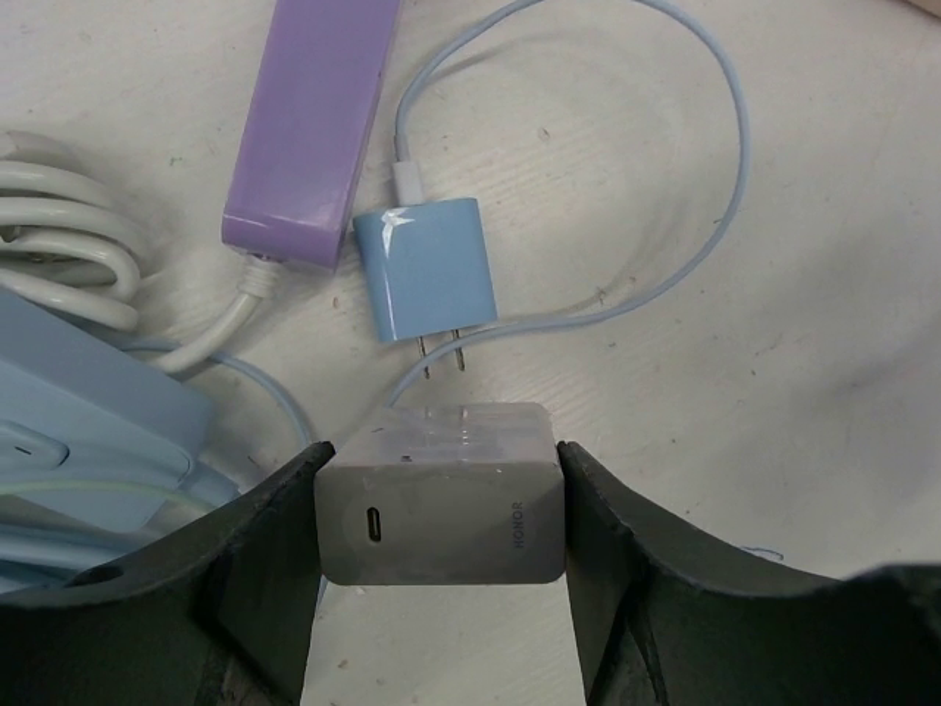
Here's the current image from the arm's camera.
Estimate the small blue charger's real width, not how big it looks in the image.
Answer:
3.9 centimetres
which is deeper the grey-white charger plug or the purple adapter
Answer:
the purple adapter
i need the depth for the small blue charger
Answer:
18.4 centimetres
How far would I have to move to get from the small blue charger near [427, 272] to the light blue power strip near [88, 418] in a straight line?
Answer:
10.2 centimetres
